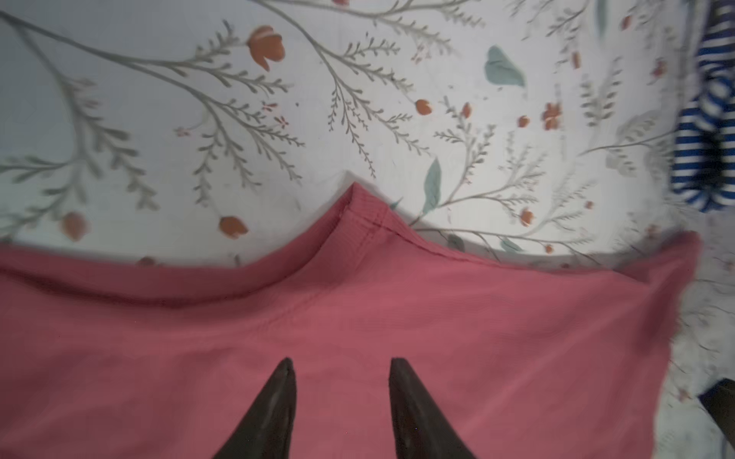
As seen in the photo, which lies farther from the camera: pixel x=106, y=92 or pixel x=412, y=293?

Pixel x=412, y=293.

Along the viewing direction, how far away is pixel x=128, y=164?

About 4.0 inches.

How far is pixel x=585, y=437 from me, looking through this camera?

About 8.2 inches.

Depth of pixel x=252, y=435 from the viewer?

About 2.4 inches.

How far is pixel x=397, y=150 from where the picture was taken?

About 5.2 inches.

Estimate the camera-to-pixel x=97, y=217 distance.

About 3.9 inches.

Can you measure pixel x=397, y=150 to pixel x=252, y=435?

About 4.7 inches.

